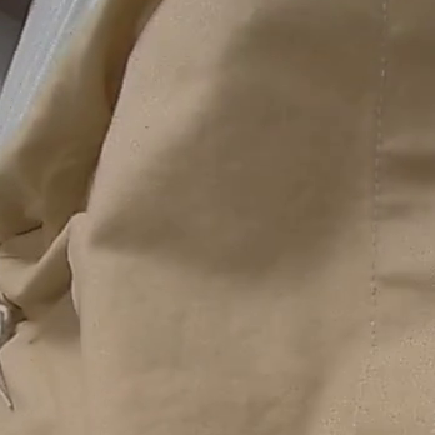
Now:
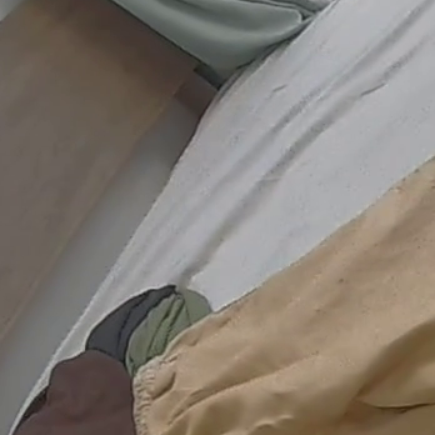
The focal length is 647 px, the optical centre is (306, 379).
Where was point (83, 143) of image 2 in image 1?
out of view
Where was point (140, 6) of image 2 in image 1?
out of view
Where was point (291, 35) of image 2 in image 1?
out of view
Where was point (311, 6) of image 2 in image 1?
out of view
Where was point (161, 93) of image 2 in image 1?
out of view
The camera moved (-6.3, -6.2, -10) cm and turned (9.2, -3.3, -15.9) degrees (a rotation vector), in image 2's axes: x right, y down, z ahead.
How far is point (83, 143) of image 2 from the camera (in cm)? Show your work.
In image 1: out of view, so can't triangulate
Depth: about 122.6 cm
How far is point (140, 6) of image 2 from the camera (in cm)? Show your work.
In image 1: out of view, so can't triangulate
Depth: about 121.6 cm
